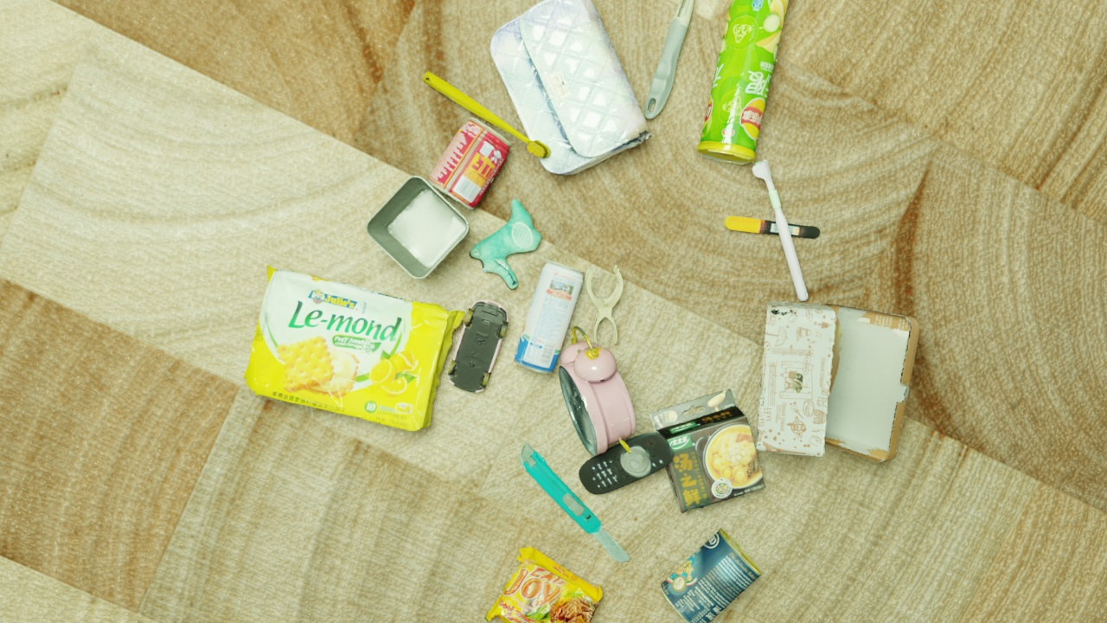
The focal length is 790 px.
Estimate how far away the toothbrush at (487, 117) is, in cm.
94.4
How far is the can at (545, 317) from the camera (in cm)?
98.5
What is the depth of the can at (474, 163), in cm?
95.6
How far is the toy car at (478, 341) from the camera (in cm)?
99.6
